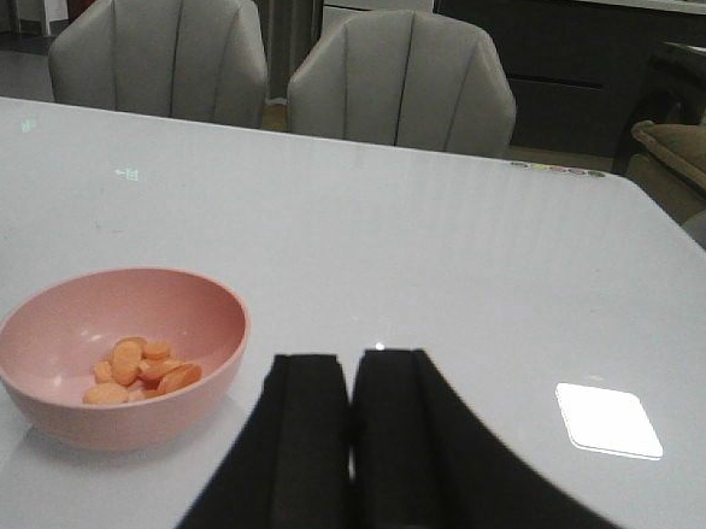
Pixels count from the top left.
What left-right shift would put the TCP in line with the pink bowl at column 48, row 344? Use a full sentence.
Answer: To line the gripper up with the pink bowl, it needs to move 0.172m left.
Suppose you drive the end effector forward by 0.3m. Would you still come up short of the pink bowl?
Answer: no
